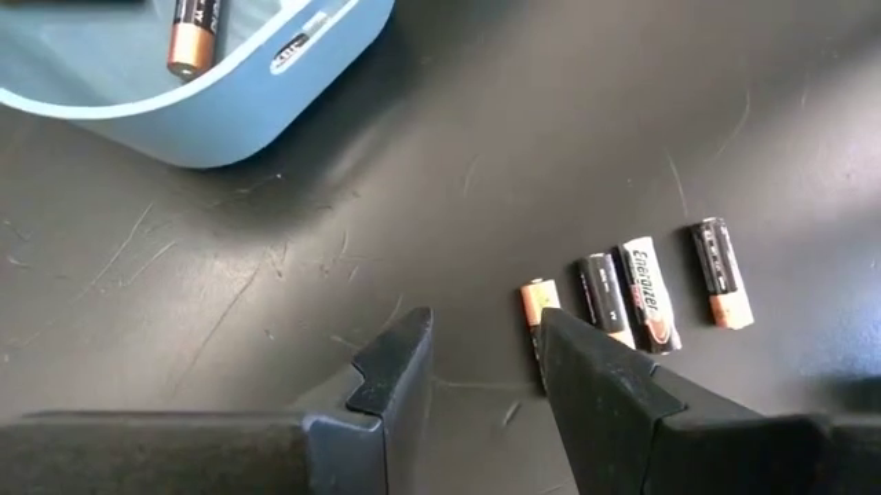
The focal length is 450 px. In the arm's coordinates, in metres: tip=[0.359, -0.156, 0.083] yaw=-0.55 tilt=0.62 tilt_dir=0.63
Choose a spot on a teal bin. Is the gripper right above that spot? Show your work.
Teal bin: at (84, 48)
Spot straight below the gripper: (423, 337)
Error right in the image ≈ -0.129 m
Error up in the image ≈ 0.104 m
Image right, in the arm's axes = (cos(yaw), sin(yaw)) = (cos(-0.55), sin(-0.55)) = (0.853, -0.523)
Image up, in the arm's axes = (-sin(yaw), cos(yaw)) = (0.523, 0.853)
Move = error right * image right + error up * image up = -0.129 * (0.853, -0.523) + 0.104 * (0.523, 0.853) = (-0.056, 0.156) m
Target = tip + move = (0.359, -0.156) + (-0.056, 0.156) = (0.303, 0.000) m
Distance to move = sqrt((-0.056)^2 + 0.156^2) = 0.166 m
Lined up (within 0.02 m)? 0.166 >= 0.02, so no
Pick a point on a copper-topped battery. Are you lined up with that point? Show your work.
Copper-topped battery: at (200, 48)
Spot straight below the gripper: (423, 337)
Error right in the image ≈ -0.088 m
Error up in the image ≈ 0.103 m
Image right, in the arm's axes = (cos(yaw), sin(yaw)) = (cos(-0.55), sin(-0.55)) = (0.853, -0.523)
Image up, in the arm's axes = (-sin(yaw), cos(yaw)) = (0.523, 0.853)
Move = error right * image right + error up * image up = -0.088 * (0.853, -0.523) + 0.103 * (0.523, 0.853) = (-0.021, 0.134) m
Target = tip + move = (0.359, -0.156) + (-0.021, 0.134) = (0.338, -0.022) m
Distance to move = sqrt((-0.021)^2 + 0.134^2) = 0.136 m
Lined up (within 0.02 m)? 0.136 >= 0.02, so no
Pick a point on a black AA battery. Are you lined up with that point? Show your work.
Black AA battery: at (600, 283)
Spot straight below the gripper: (423, 337)
Error right in the image ≈ 0.076 m
Error up in the image ≈ 0.023 m
Image right, in the arm's axes = (cos(yaw), sin(yaw)) = (cos(-0.55), sin(-0.55)) = (0.853, -0.523)
Image up, in the arm's axes = (-sin(yaw), cos(yaw)) = (0.523, 0.853)
Move = error right * image right + error up * image up = 0.076 * (0.853, -0.523) + 0.023 * (0.523, 0.853) = (0.077, -0.020) m
Target = tip + move = (0.359, -0.156) + (0.077, -0.020) = (0.436, -0.176) m
Distance to move = sqrt(0.077^2 + (-0.020)^2) = 0.080 m
Lined up (within 0.02 m)? 0.080 >= 0.02, so no
